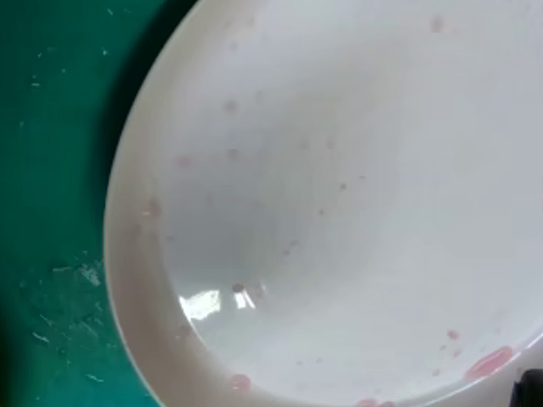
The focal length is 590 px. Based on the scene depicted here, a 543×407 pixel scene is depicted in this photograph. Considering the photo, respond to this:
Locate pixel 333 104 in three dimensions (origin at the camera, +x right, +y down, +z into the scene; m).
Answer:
(0.016, -0.027, 0.163)

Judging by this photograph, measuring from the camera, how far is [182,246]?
0.545 ft

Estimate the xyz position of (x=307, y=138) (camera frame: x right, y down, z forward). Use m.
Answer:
(0.010, -0.018, 0.165)

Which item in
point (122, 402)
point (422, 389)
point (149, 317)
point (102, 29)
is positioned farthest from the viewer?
point (422, 389)

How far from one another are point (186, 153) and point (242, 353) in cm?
6.9

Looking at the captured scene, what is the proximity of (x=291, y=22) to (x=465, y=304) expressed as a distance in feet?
0.370

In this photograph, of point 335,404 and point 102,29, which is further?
point 335,404

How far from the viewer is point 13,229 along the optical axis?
0.507 ft

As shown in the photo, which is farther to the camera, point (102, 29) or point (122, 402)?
point (122, 402)

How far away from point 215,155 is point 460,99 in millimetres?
72

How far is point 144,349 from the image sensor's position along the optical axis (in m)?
0.162

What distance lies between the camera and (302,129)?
0.535 ft

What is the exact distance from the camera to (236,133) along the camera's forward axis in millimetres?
158

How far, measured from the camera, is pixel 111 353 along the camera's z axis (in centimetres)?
17.9

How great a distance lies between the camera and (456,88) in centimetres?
17.1

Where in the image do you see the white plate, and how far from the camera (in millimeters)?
(404, 148), 174 millimeters

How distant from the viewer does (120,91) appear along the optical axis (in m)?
0.148
